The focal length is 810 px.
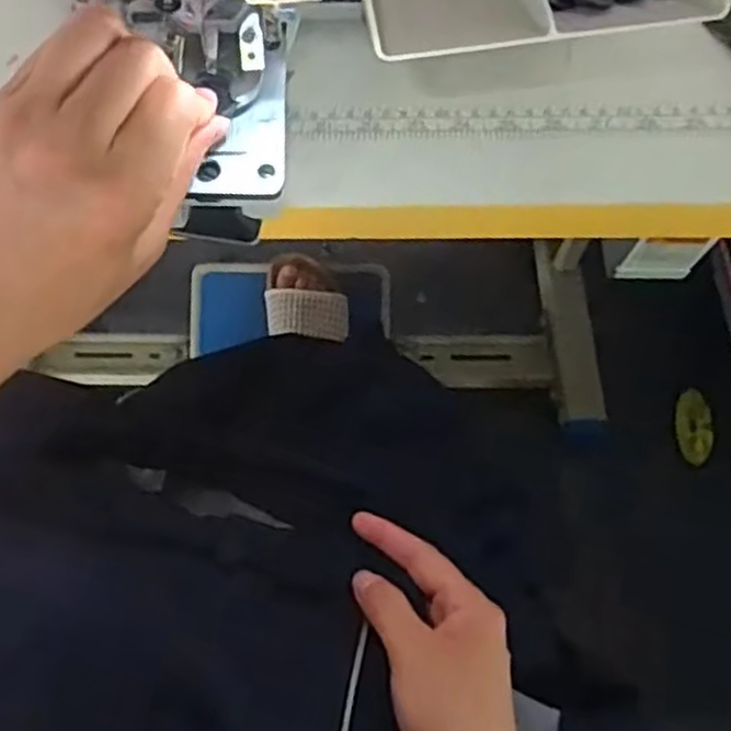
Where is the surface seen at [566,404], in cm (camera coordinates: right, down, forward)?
(25.1, 4.6, 107.5)

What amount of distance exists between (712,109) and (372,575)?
0.312 m

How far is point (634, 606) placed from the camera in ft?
4.042

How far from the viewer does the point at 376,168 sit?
1.429ft

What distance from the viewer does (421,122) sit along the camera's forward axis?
1.450 feet

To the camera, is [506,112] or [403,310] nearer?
[506,112]

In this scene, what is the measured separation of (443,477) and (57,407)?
0.829 feet

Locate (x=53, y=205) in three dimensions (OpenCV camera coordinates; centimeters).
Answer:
(-9.3, -4.7, 22.8)

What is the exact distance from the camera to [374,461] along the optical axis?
1.765ft

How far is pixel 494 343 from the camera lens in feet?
3.719

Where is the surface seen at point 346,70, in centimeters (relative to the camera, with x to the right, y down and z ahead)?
(-1.0, -17.0, 45.0)

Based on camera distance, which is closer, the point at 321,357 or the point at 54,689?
the point at 54,689

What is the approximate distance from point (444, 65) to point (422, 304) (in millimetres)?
771

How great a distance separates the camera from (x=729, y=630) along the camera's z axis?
3.708 feet

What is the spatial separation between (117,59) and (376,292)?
2.767ft

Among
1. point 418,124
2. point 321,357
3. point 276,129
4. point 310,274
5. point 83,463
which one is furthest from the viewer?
point 310,274

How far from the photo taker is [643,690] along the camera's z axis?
1206mm

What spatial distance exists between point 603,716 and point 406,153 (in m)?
1.065

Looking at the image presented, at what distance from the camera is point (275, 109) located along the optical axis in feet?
1.003

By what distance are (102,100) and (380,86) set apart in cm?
24.4

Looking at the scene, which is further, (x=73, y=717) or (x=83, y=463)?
(x=83, y=463)

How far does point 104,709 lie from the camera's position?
39.0 centimetres

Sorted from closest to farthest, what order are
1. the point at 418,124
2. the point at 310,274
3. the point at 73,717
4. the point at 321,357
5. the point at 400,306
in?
the point at 73,717, the point at 418,124, the point at 321,357, the point at 310,274, the point at 400,306
